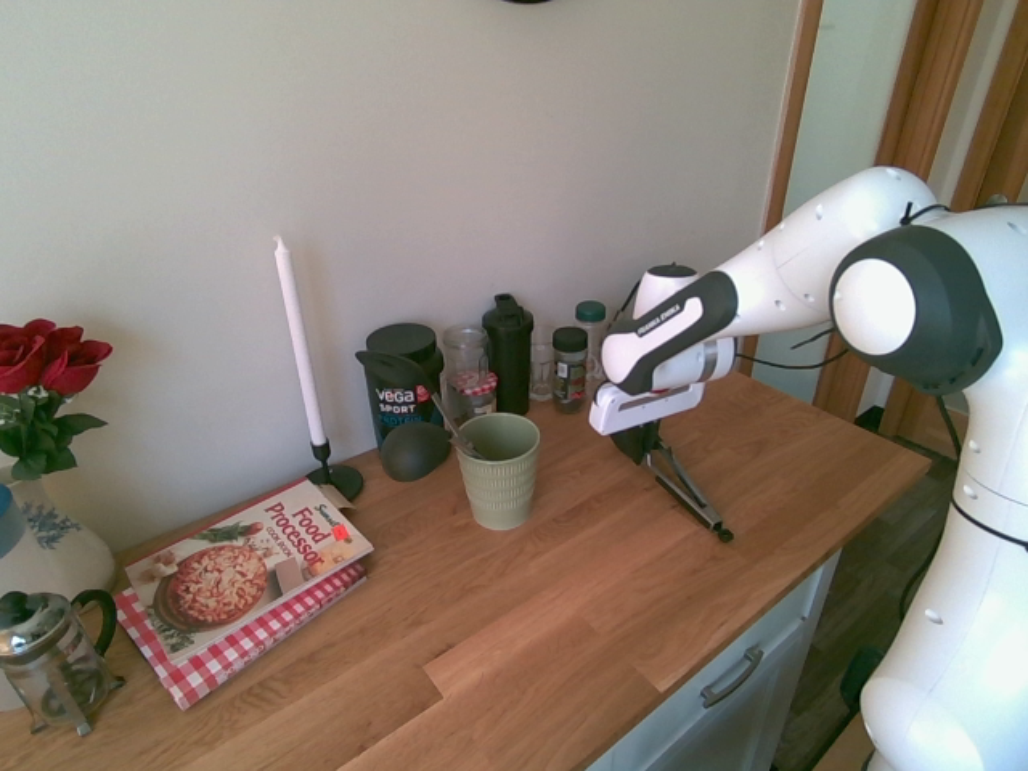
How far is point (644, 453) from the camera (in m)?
1.053
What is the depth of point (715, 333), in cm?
67.0
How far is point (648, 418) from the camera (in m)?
0.997
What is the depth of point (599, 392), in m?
0.941
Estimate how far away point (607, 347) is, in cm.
81.8
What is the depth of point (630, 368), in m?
0.785
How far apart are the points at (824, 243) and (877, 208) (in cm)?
4.7
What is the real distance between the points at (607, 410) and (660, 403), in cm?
10.1
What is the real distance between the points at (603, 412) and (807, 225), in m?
0.447
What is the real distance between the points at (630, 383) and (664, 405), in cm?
22.3
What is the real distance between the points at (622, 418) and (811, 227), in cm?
46.8
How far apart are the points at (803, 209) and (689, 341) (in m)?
0.176
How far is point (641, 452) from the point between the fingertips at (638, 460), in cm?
3.1
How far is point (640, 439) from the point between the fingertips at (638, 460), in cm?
6.1
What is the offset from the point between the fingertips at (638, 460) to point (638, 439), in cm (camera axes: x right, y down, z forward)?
-0.9, -3.9, -4.8
